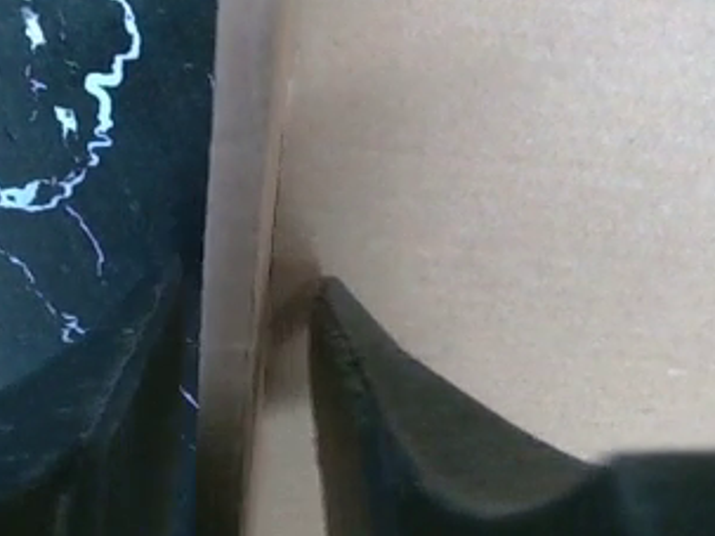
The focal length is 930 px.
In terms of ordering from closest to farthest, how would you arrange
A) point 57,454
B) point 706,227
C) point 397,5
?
point 57,454 < point 397,5 < point 706,227

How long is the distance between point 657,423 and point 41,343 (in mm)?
107

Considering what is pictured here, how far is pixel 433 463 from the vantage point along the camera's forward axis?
7.5cm

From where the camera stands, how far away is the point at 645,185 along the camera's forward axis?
144mm

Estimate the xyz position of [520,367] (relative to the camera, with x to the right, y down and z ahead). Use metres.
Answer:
(0.027, 0.016, 0.161)

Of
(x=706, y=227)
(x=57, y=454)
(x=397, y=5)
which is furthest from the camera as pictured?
(x=706, y=227)

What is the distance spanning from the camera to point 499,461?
0.253 ft

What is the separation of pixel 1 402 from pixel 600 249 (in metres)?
0.10

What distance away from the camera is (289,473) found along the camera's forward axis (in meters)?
0.17

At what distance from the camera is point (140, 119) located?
13.9 cm

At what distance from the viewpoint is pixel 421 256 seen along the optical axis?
14.9 cm

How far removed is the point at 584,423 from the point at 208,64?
0.293ft

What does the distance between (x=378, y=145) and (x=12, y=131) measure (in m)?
0.06

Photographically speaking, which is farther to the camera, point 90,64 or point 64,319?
point 64,319

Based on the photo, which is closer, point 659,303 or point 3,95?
point 3,95

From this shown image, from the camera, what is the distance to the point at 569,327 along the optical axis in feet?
0.52

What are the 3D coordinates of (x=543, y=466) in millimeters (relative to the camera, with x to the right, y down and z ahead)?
(14, 15, 76)

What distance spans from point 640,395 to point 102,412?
10.7cm

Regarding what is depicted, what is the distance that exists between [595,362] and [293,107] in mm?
67

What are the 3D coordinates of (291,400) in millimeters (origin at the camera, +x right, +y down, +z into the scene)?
(-12, 23, 163)

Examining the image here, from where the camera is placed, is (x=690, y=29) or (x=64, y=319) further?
(x=64, y=319)

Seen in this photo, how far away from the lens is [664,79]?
5.34 inches

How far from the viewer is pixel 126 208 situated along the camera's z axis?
0.15 m
